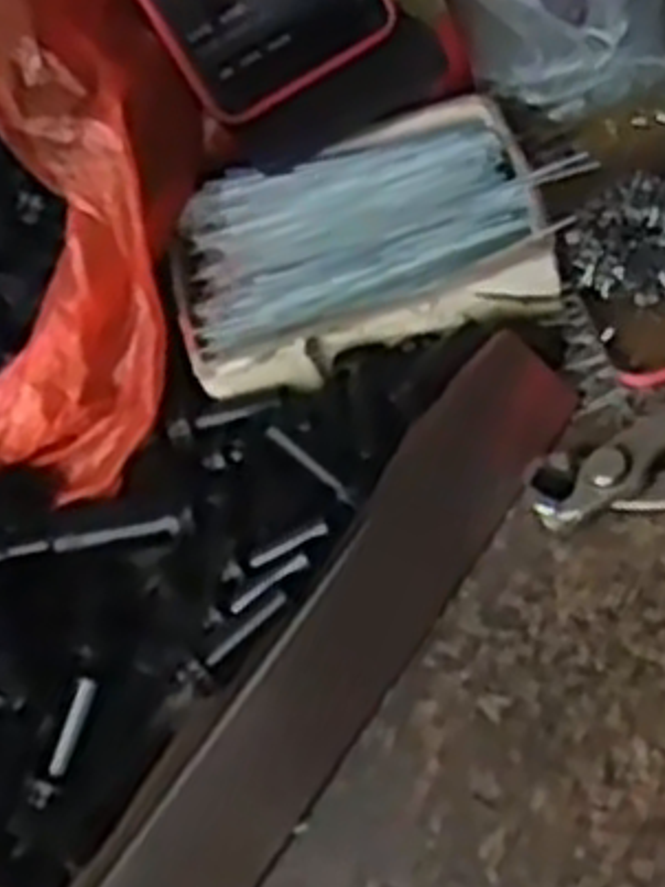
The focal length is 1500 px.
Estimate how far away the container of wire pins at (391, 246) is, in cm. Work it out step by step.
Opposite edges: (175, 288), (546, 174)
True size ~ 13.4 cm
Apparent size = sqrt((546 - 175)**2 + (288 - 174)**2) = 388 px
Distance from the camera = focal length * true size / apparent size = 1500 * 13.4 / 388 = 51.8 cm
